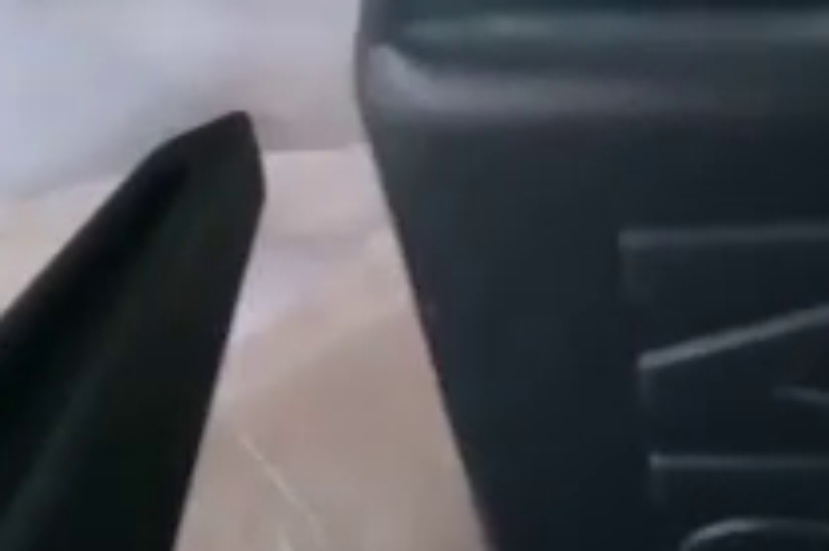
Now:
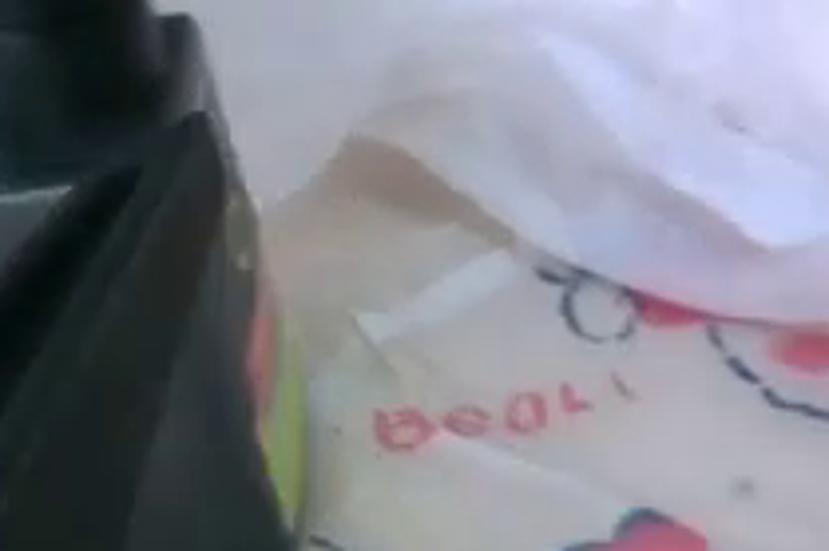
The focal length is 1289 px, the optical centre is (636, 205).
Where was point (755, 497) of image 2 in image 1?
out of view
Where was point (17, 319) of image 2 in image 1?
on the gripper
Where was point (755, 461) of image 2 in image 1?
out of view
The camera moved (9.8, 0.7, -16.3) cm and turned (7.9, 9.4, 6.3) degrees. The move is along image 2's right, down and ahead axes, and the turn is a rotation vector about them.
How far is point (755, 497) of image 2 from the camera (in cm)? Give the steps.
Match in image 1: out of view, so can't triangulate
Depth by eye ≈ 30.8 cm
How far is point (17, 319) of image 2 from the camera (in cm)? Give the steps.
Match in image 1: it moves with the camera, so can't triangulate
Depth by eye ≈ 9.6 cm
